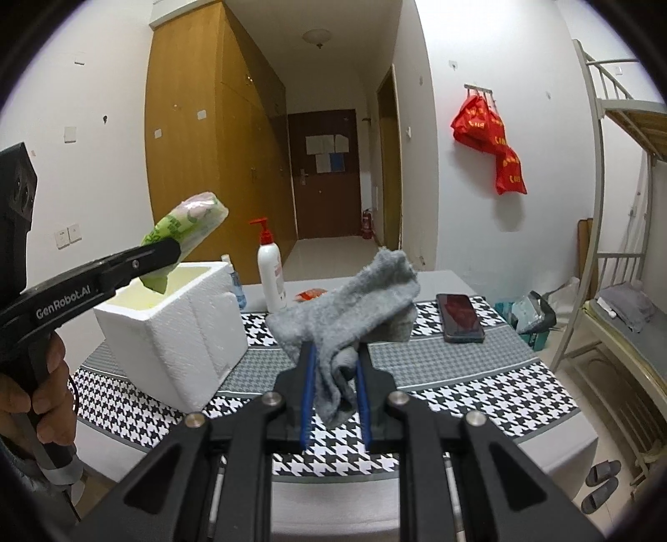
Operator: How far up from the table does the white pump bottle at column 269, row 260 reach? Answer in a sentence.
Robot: As it sits, the white pump bottle at column 269, row 260 is 164 mm tall.
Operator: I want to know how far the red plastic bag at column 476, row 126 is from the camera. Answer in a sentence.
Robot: Measured from the camera, the red plastic bag at column 476, row 126 is 991 mm away.
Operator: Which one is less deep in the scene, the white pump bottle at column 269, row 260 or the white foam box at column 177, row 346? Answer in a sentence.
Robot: Of the white pump bottle at column 269, row 260 and the white foam box at column 177, row 346, the one in front from the camera's view is the white foam box.
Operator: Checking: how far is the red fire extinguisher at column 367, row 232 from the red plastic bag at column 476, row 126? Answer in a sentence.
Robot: The 3D distance between the red fire extinguisher at column 367, row 232 and the red plastic bag at column 476, row 126 comes to 2847 mm.
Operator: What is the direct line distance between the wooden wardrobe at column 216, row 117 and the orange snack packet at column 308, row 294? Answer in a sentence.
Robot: The segment joining the wooden wardrobe at column 216, row 117 and the orange snack packet at column 308, row 294 has a length of 1375 mm.
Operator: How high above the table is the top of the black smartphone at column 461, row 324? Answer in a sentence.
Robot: Measured up from the table, the highest point of the black smartphone at column 461, row 324 is at 16 mm.
